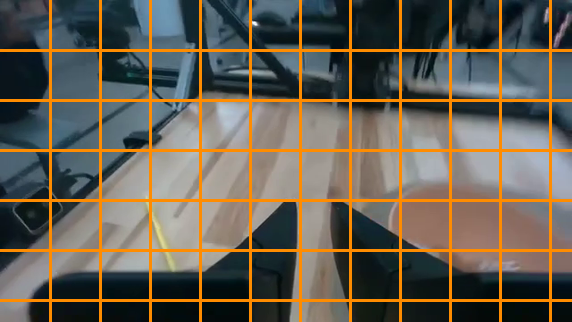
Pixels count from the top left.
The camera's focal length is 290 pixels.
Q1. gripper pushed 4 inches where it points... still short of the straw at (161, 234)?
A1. yep

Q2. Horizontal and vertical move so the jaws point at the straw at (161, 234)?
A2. left 6.1 inches; down 5.5 inches

